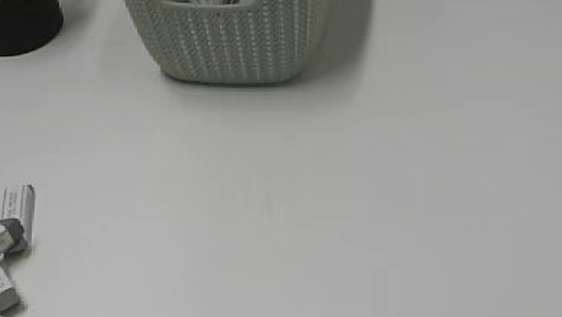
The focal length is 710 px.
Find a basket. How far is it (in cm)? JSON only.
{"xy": [260, 38], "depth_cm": 48.9}
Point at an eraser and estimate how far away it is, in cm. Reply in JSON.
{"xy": [5, 233], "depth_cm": 42.7}
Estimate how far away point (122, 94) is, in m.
0.537
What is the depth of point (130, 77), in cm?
55.1
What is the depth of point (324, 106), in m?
0.508
